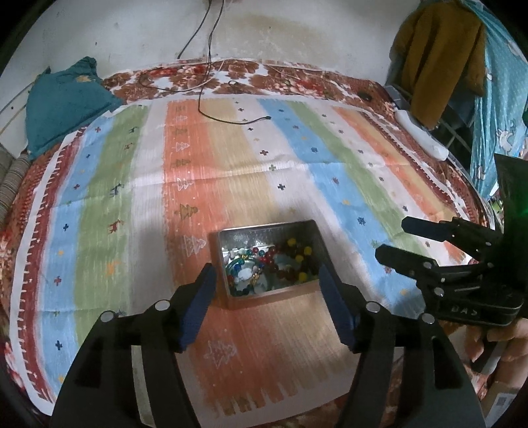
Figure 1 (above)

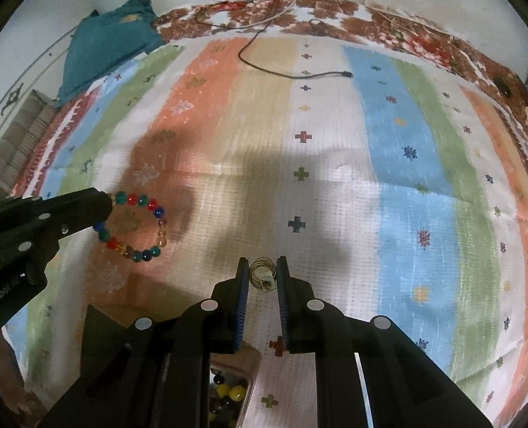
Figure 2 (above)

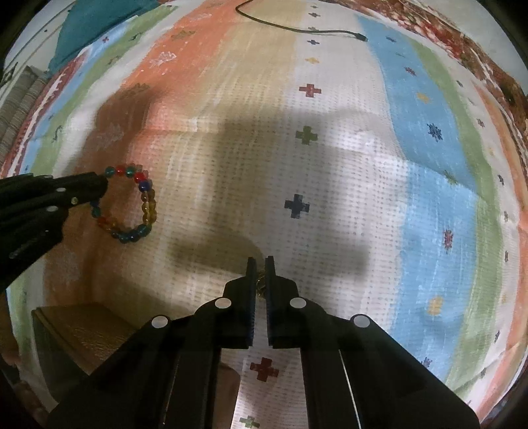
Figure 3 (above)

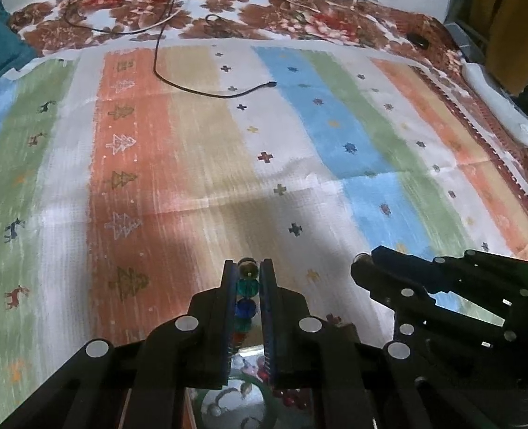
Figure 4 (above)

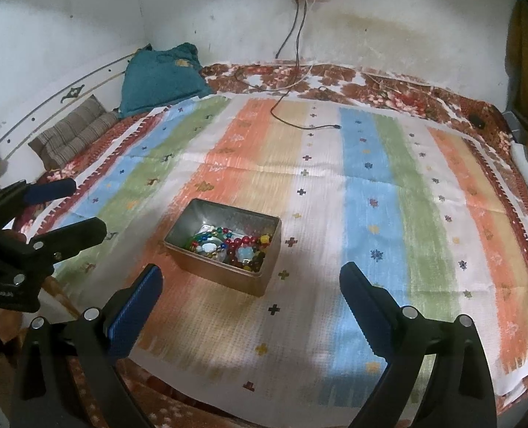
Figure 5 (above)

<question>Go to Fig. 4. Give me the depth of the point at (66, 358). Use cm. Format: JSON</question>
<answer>{"result_cm": 19.8}</answer>
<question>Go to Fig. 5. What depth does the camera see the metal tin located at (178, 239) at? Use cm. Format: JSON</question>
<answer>{"result_cm": 31.6}</answer>
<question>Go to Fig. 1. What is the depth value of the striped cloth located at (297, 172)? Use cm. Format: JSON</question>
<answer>{"result_cm": 44.7}</answer>
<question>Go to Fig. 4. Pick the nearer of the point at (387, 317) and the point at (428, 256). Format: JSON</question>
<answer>{"result": "point at (387, 317)"}</answer>
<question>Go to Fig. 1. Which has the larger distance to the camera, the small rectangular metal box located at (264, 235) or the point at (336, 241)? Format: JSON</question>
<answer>{"result": "point at (336, 241)"}</answer>
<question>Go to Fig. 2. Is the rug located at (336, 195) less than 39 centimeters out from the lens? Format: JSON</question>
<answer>{"result": true}</answer>
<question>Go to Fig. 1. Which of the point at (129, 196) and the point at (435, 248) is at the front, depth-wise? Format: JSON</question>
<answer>{"result": "point at (129, 196)"}</answer>
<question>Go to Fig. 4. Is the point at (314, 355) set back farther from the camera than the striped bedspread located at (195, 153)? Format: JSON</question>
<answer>{"result": false}</answer>
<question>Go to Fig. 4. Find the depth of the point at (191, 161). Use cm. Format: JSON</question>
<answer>{"result_cm": 36.0}</answer>
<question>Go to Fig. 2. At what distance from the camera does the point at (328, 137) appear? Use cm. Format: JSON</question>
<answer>{"result_cm": 24.4}</answer>
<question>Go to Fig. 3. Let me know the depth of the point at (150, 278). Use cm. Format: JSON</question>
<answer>{"result_cm": 12.5}</answer>
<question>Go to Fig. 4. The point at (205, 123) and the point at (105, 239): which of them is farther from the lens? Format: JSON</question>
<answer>{"result": "point at (205, 123)"}</answer>
